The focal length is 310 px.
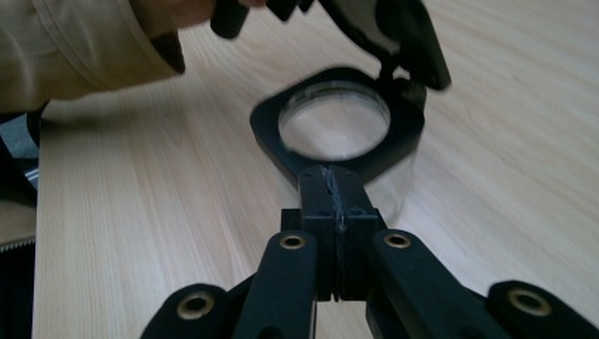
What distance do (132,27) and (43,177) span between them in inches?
6.60

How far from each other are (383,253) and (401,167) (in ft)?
0.329

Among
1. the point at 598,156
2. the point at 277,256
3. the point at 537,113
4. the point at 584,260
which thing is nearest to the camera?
the point at 277,256

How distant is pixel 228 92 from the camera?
322mm

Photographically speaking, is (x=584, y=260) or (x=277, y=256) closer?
(x=277, y=256)

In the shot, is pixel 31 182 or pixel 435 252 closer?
pixel 435 252

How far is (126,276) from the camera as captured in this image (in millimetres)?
207

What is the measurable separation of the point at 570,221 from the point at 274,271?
0.221 m

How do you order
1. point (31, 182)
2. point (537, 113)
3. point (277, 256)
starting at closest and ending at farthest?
point (277, 256) < point (537, 113) < point (31, 182)

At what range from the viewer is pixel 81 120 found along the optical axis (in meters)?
0.323

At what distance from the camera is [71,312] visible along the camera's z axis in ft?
0.644

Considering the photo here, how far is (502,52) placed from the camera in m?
0.307

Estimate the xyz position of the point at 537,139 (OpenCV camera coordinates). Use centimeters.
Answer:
(18.5, -2.3, 23.6)

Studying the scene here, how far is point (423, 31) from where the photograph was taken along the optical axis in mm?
144

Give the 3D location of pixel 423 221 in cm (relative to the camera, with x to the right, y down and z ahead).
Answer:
(8.3, 3.5, 20.6)

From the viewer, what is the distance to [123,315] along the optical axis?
0.191 m

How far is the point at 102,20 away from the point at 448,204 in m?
0.276

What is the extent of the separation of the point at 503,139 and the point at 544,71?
0.103m

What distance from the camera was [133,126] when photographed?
0.306 metres

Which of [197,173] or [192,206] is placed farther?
[197,173]

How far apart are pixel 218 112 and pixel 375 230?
25.7 cm

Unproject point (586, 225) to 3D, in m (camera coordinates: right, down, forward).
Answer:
(0.180, 0.035, 0.190)

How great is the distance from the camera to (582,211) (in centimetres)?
19.6
